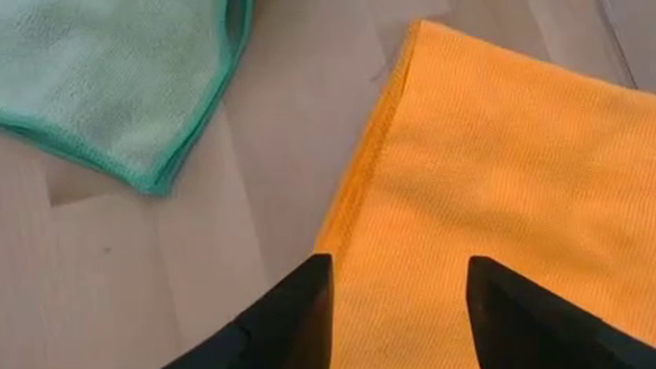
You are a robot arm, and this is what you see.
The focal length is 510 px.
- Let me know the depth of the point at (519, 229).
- Approximately 22.9 cm.
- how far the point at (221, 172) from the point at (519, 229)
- Somewhere around 15.2 cm.
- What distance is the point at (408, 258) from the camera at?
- I'd say 23.2 cm.
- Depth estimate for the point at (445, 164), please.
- The depth is 23.4 cm.
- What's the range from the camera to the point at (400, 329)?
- About 22.7 cm from the camera.
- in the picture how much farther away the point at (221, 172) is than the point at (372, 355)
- Around 4.2 cm deeper.
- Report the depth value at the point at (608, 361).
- Its depth is about 6.0 cm.
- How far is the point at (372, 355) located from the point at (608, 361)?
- It comes to 17.5 cm.
